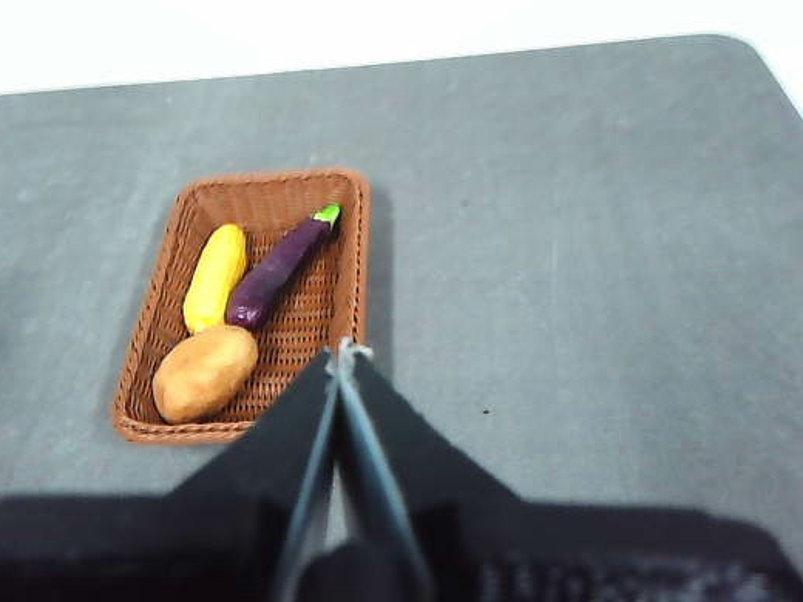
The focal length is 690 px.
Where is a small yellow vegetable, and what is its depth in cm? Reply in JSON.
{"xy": [220, 269], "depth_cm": 62.7}
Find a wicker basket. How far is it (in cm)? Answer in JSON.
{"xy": [323, 307], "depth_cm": 63.9}
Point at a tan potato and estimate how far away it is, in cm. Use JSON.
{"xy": [199, 377], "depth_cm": 53.1}
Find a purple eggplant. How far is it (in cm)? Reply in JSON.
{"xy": [258, 292], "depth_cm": 60.0}
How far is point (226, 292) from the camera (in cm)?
61.1
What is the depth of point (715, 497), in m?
0.495
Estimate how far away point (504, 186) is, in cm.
73.7
